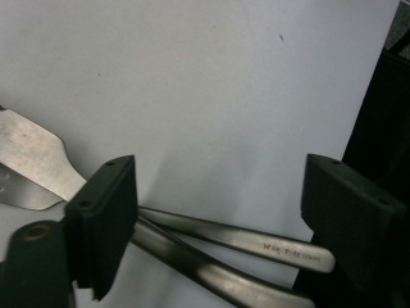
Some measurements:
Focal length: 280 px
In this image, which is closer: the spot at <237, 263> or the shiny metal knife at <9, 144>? the shiny metal knife at <9, 144>
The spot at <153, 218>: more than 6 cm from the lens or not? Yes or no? yes
